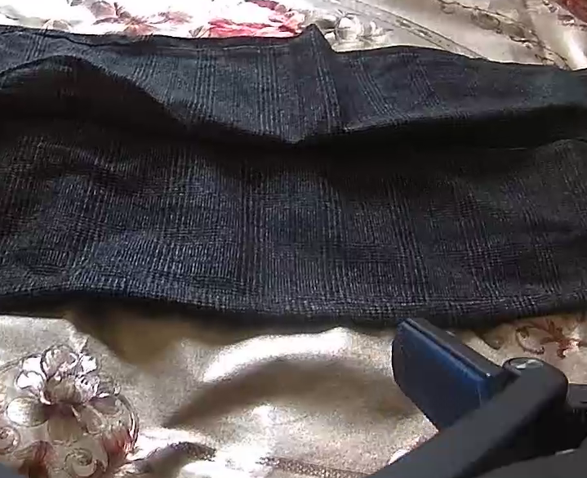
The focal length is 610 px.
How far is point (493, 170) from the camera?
0.465m

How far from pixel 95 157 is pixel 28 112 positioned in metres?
0.062

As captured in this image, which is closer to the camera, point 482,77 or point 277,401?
point 277,401

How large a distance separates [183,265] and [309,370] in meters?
0.098

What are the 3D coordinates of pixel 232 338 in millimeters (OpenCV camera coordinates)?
(-33, 55, 334)

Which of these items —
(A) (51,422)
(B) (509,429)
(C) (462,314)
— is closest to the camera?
(B) (509,429)

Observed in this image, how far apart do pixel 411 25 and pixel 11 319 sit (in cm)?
50.0

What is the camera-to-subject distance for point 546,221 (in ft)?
1.423

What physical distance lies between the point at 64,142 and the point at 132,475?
238 millimetres

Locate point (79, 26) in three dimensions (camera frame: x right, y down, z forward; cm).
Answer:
(-20.2, -20.4, 53.5)

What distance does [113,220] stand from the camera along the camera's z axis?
37.7cm

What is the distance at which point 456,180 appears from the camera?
450 mm

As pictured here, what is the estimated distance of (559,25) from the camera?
0.677 m

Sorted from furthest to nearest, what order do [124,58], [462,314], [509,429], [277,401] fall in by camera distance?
1. [124,58]
2. [462,314]
3. [277,401]
4. [509,429]

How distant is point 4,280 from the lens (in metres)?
0.327

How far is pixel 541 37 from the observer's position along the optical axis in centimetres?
66.0

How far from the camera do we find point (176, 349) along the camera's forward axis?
0.324 meters

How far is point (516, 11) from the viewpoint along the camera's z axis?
0.682 m

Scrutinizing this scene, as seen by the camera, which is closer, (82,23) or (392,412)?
(392,412)

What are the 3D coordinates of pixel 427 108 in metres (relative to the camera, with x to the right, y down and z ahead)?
(0.114, -0.107, 0.497)

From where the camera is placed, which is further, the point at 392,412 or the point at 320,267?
the point at 320,267

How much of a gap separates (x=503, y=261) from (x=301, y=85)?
0.209 meters

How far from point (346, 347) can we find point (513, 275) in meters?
0.143
